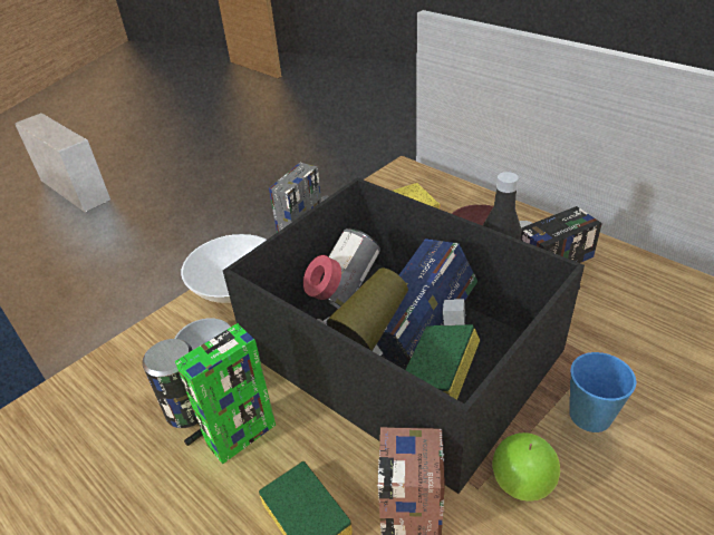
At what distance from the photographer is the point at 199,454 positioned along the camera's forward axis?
32.08 inches

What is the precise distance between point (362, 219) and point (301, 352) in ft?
1.05

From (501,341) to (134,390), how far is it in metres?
0.57

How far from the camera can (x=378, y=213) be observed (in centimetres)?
101.8

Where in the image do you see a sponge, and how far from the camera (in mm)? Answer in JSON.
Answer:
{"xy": [304, 505], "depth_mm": 717}

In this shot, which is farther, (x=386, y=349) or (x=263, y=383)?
(x=386, y=349)

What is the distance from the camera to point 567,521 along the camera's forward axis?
71.4cm

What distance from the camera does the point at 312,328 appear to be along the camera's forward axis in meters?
0.76

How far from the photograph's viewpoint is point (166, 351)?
0.80 m

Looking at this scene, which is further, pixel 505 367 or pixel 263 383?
pixel 263 383

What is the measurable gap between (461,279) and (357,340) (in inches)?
7.23

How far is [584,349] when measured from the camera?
91.7cm

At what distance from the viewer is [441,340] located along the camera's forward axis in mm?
798

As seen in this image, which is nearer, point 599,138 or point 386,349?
point 386,349

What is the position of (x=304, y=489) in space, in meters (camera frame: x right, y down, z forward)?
(-0.065, 0.273, 0.732)

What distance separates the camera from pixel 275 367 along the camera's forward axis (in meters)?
0.91

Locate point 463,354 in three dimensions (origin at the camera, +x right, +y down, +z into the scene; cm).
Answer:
(13.6, 11.2, 76.4)

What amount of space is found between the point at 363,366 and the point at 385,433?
3.41 inches

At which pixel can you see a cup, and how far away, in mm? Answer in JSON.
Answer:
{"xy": [602, 383], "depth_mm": 820}
